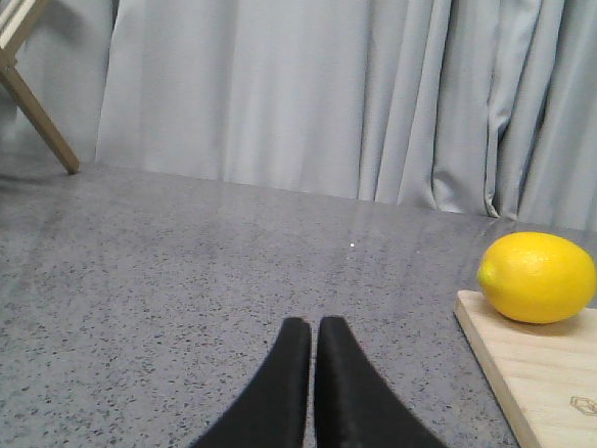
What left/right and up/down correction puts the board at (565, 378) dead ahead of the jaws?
right by 15.1 cm; down by 12.7 cm
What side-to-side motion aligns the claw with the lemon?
right by 14.9 cm
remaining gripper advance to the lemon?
approximately 20.0 cm
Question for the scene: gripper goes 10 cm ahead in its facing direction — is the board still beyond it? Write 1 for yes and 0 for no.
1
